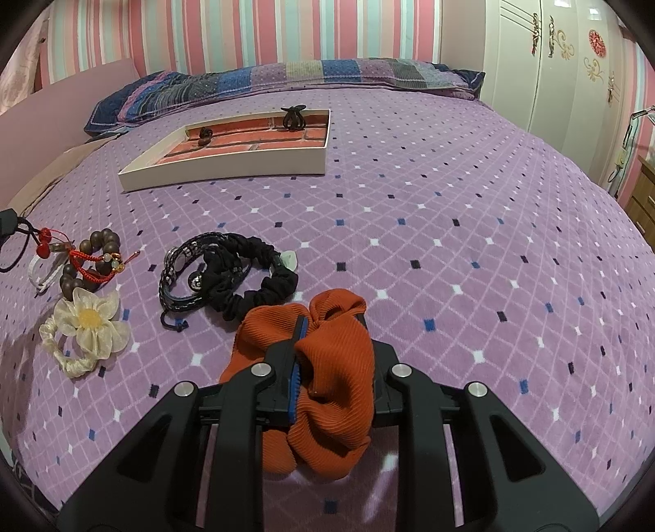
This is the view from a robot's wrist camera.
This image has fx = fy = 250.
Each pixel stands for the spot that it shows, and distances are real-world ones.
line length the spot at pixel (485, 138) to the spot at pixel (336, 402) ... 602 millimetres
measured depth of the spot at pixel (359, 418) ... 62 millimetres
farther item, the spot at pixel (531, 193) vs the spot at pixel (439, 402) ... the spot at pixel (531, 193)
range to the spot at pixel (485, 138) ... 438 millimetres
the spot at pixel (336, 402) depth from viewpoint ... 70 millimetres
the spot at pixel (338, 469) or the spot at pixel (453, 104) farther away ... the spot at pixel (453, 104)
